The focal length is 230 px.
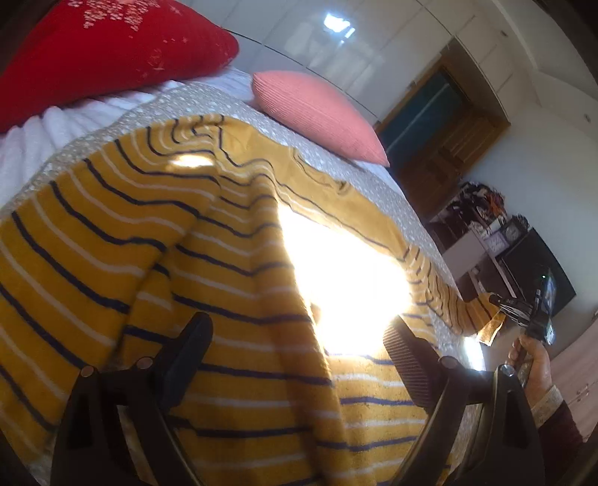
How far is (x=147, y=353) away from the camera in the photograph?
0.09 meters

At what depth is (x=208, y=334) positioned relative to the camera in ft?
0.32

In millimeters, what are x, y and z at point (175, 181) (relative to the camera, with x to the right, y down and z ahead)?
(-100, -57, 164)

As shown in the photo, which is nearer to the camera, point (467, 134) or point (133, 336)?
point (133, 336)

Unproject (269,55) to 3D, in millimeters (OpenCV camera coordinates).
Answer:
(-230, -1643, 1406)

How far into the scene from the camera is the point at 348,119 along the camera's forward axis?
497 mm

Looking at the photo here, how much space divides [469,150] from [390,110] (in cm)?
108.9

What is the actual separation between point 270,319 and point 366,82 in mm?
2216

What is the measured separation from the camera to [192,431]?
0.270 ft

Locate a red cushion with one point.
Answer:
[112,52]

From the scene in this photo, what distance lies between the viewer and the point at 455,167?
7.052 ft

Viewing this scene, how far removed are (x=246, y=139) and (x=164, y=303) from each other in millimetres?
297

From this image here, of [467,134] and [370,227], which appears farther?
[467,134]

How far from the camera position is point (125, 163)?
0.16 metres

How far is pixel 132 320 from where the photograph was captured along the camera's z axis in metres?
0.09

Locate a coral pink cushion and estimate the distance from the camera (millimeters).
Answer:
(318,112), 473 millimeters

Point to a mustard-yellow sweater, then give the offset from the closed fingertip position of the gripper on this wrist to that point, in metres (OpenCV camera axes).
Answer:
[224, 284], offset (-0.052, -0.010, 0.029)

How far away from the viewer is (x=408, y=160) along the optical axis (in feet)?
9.69

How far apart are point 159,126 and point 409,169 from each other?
11.061ft

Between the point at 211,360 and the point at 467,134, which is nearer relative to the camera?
the point at 211,360
